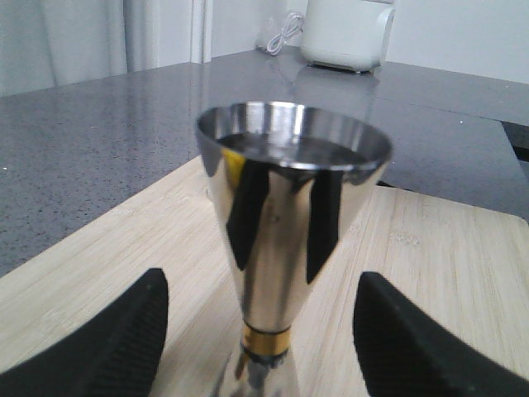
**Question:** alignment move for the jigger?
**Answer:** right by 0.5 centimeters, up by 4.7 centimeters

